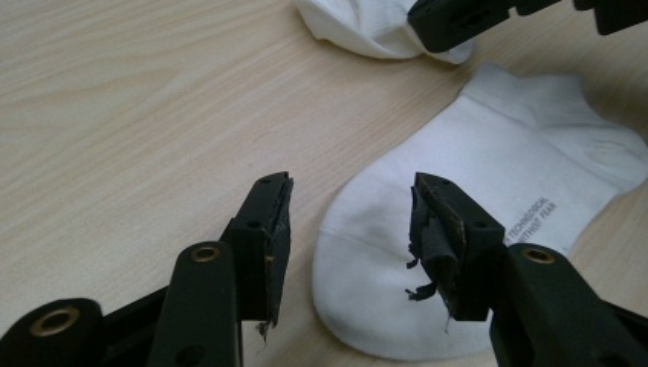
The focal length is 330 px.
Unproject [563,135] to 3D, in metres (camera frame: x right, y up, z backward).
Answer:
(0.126, 0.026, -0.173)

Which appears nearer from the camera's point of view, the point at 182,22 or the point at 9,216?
the point at 9,216

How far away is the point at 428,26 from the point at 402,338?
136 millimetres

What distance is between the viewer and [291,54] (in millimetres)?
180

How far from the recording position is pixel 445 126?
161mm

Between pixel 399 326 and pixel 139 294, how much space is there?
3.53 inches

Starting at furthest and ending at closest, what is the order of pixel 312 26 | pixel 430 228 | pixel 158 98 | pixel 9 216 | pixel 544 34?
pixel 544 34 > pixel 312 26 > pixel 158 98 > pixel 9 216 > pixel 430 228

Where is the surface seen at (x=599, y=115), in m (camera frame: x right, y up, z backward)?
(0.155, 0.038, -0.185)

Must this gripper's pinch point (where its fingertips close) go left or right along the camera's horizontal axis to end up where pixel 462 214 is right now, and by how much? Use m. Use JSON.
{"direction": "right", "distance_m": 0.022}

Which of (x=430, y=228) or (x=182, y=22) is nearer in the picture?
(x=430, y=228)

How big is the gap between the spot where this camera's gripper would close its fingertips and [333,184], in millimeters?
30

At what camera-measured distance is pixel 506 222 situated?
0.464 feet

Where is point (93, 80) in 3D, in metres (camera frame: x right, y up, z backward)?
(-0.109, 0.049, -0.155)

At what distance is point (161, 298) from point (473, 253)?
0.066m

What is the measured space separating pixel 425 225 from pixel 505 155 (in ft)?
0.313

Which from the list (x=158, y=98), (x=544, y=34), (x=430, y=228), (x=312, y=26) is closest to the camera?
(x=430, y=228)

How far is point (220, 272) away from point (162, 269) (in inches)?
2.59

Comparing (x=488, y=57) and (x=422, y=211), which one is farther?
(x=488, y=57)

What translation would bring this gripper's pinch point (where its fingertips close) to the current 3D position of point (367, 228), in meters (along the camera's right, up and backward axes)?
(0.007, -0.010, -0.017)

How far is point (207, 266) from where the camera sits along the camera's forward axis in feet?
0.213

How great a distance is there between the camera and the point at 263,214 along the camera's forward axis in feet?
0.253

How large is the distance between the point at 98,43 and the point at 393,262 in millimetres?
179

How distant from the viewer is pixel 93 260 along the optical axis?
11.5cm

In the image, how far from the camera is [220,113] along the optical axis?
0.154 metres

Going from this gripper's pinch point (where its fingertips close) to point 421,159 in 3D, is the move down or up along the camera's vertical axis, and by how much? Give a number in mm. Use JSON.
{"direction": "up", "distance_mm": 18}

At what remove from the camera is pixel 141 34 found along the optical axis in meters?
0.175

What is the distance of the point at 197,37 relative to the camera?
179 mm
